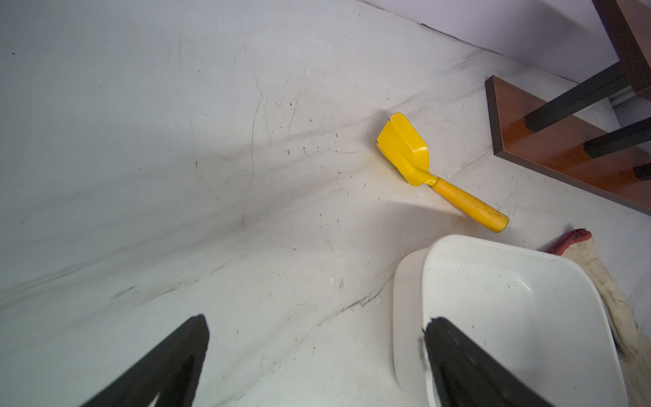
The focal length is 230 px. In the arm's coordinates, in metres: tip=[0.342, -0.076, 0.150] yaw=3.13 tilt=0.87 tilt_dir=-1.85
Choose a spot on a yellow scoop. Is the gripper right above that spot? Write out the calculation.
Yellow scoop: pixel (401, 144)
Going straight down, the gripper lands at: (278, 309)
Gap right in the image ≈ 0.144 m
Gap up in the image ≈ 0.180 m
Image right, in the arm's axes = (cos(yaw), sin(yaw)) = (cos(3.13), sin(3.13)) = (-1.000, 0.012)
Image up, in the arm's axes = (-sin(yaw), cos(yaw)) = (-0.012, -1.000)
Move = gap right · image right + gap up · image up = 0.144 · (-1.000, 0.012) + 0.180 · (-0.012, -1.000) = (-0.146, -0.178) m
Target = tip + move = (0.342, -0.076) + (-0.146, -0.178) = (0.196, -0.254) m
Length of the move = √((-0.146)² + (-0.178)²) = 0.230 m
Lined up (within 0.02 m)? 0.230 ≥ 0.02, so no
